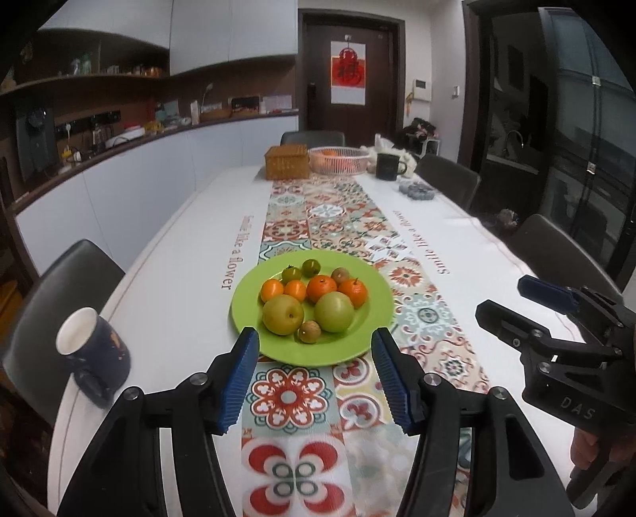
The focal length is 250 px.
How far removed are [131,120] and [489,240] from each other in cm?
230.2

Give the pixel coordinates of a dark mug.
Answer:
(94,354)

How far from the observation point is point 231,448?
181mm

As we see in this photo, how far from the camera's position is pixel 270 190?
74.3cm

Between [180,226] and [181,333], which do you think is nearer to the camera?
[181,333]

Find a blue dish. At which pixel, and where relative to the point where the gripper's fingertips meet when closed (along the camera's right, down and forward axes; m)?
(417, 190), offset (0.323, -0.286, 0.563)

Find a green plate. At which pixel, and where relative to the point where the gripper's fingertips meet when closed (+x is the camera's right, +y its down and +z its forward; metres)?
(370, 314), offset (0.072, 0.023, 0.179)

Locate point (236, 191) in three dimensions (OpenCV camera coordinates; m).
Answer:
(-0.263, -0.261, 0.755)

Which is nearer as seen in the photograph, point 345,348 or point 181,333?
point 345,348

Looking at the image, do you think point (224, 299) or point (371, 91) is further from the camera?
point (371, 91)

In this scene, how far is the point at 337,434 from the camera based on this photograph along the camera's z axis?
0.198 m

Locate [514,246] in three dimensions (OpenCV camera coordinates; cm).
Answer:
(50.5, -6.0, 46.7)

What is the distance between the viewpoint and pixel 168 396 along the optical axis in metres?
0.068

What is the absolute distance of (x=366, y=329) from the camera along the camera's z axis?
0.288 m

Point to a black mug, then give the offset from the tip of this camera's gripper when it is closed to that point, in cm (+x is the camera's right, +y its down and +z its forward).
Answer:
(390, 166), offset (27.4, -41.4, 67.9)

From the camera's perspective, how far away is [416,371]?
0.084 meters

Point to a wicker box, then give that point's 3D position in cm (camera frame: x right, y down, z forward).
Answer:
(287, 160), at (-9.8, -38.6, 79.8)

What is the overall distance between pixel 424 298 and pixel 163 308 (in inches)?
16.20

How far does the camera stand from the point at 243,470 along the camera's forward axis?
0.164 meters

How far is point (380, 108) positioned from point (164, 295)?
243.8 cm

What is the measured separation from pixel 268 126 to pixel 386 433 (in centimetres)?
194.1

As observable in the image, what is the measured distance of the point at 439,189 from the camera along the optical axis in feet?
2.594
